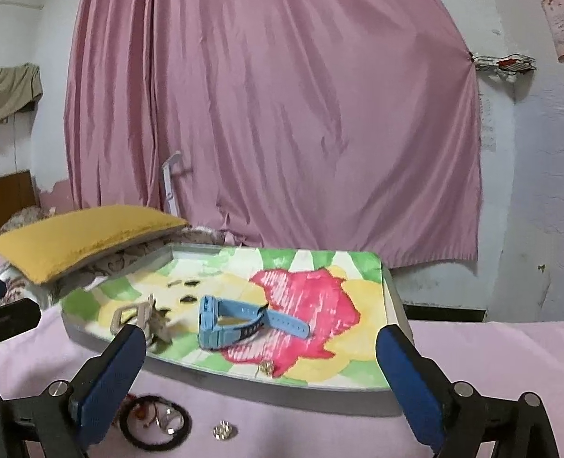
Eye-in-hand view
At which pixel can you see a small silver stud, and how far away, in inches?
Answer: x=223, y=431, 6.4 inches
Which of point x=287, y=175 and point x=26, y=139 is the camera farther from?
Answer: point x=26, y=139
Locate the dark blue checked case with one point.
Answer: no dark blue checked case in view
